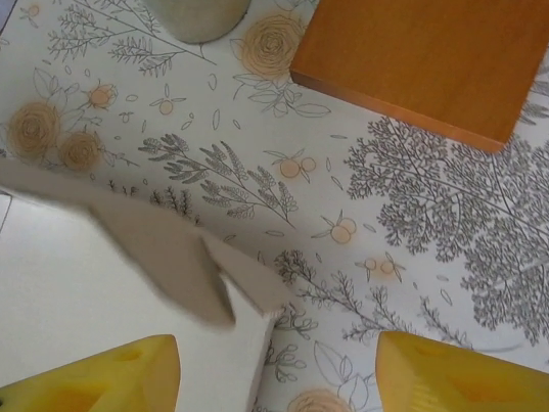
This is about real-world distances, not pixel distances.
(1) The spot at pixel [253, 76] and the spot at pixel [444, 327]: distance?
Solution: 17.9 cm
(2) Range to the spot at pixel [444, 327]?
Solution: 20.8 cm
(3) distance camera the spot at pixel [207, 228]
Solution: 23.8 cm
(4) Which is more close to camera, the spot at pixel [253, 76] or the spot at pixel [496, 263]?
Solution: The spot at pixel [496, 263]
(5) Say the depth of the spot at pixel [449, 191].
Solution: 21.5 cm
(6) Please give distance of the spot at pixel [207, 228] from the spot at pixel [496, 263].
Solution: 15.9 cm
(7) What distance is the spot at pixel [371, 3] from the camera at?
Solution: 21.6 cm
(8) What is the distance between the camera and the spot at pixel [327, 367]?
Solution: 21.7 cm
